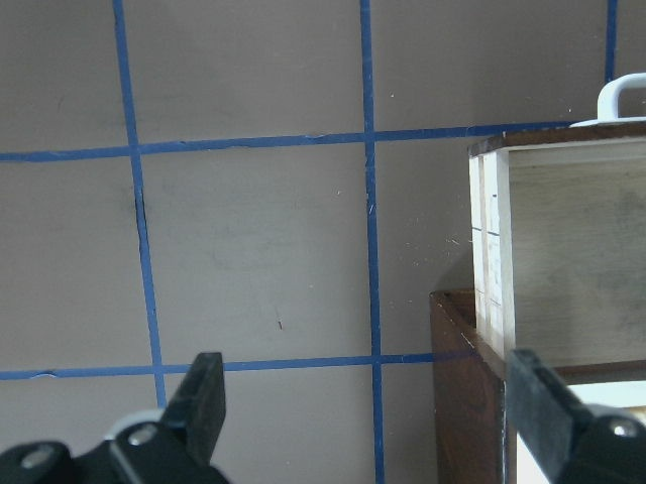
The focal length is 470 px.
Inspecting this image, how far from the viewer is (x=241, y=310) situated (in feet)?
1.653

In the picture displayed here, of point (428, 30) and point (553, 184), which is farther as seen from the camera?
point (428, 30)

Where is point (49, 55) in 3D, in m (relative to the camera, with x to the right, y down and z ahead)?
(-0.278, -0.183, 0.464)

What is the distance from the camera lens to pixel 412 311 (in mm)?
503

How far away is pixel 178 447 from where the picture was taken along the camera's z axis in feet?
0.312

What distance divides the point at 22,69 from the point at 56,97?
0.136 ft

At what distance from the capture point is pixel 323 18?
18.05 inches

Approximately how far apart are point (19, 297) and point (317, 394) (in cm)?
33.6

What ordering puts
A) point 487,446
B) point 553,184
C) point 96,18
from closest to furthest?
point 487,446, point 553,184, point 96,18

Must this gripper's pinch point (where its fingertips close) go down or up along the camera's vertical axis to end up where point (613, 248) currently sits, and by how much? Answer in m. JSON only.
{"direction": "up", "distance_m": 0.033}

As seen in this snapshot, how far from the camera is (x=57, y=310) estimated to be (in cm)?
50.4

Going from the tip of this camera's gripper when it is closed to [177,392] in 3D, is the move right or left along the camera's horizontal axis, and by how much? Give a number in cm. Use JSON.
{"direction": "left", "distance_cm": 5.0}

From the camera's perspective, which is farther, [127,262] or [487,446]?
[127,262]

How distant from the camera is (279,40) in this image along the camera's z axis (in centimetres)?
46.2

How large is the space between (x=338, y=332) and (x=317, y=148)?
19.5 centimetres

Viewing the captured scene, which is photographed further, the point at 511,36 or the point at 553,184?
the point at 511,36

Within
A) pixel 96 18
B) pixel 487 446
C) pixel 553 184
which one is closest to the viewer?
pixel 487 446

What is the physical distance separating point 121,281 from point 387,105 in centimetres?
33.1

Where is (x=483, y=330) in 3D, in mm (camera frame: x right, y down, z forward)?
(119, 70, 368)

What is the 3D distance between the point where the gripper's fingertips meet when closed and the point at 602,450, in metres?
0.081

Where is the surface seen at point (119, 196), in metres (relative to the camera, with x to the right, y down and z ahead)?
(-0.218, -0.046, 0.485)

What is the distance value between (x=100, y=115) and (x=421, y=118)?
0.322 m

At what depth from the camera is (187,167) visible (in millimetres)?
481

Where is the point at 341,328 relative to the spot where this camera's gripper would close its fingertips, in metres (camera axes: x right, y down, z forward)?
(0.000, 0.055, 0.347)

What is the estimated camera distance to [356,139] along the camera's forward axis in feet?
1.562

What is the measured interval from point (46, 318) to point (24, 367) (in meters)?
0.064

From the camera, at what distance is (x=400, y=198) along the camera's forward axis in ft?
1.591
